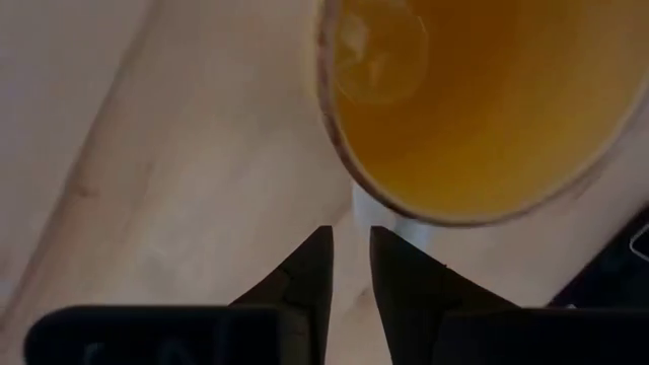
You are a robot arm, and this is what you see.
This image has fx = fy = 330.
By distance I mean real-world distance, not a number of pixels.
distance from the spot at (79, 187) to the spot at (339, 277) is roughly 0.160m
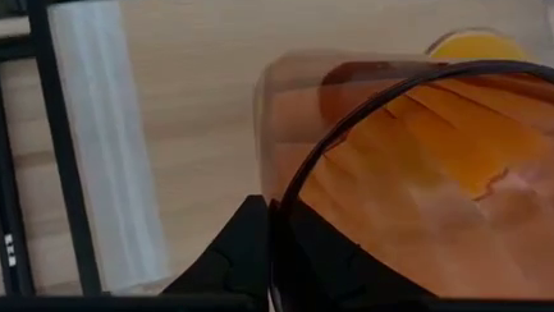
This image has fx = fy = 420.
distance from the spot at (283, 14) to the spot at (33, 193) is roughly 0.293m
